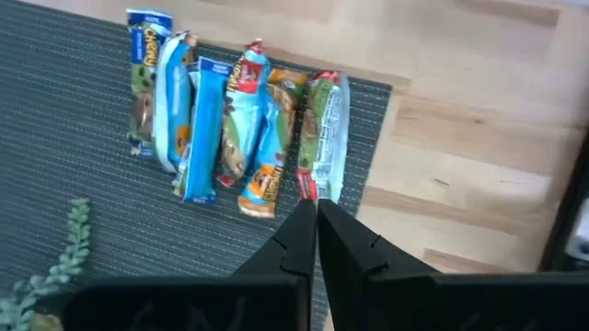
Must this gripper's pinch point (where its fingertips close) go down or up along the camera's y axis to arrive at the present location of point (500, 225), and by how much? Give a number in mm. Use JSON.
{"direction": "down", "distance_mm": 37}

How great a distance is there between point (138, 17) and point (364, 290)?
0.969ft

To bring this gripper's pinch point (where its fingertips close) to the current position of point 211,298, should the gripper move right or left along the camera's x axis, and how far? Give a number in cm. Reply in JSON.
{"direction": "left", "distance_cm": 2.0}

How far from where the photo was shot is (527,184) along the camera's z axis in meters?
0.253

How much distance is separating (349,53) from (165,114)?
0.556ft

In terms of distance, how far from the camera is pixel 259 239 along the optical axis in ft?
0.957

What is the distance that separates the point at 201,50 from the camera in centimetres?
28.0

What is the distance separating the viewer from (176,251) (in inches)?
12.02

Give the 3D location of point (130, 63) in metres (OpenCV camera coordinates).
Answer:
(-0.158, -0.096, 0.290)

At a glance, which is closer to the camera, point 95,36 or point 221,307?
point 221,307

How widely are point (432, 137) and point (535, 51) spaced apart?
104 mm

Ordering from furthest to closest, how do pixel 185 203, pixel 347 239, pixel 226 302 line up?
1. pixel 185 203
2. pixel 347 239
3. pixel 226 302

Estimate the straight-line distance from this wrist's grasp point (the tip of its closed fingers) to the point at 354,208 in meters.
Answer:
0.175

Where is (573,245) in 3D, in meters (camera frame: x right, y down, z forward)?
(0.223, 0.066, 0.235)

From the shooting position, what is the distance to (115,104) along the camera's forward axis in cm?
29.7

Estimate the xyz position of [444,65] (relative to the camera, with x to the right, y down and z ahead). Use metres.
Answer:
(0.129, -0.082, 0.252)

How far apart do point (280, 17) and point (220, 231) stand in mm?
209

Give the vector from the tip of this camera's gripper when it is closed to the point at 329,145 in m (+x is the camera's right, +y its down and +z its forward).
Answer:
(0.022, -0.033, 0.149)

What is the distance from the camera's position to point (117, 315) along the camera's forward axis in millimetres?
34

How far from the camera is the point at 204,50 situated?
0.279 m

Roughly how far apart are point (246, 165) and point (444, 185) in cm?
17.6

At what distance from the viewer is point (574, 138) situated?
24.4 centimetres

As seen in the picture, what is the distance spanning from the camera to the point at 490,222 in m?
0.261

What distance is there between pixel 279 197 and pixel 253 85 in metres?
0.104

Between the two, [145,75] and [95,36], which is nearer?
[145,75]

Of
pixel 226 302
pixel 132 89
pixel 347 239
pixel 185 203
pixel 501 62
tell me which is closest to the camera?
pixel 226 302

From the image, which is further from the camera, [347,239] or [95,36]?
[95,36]
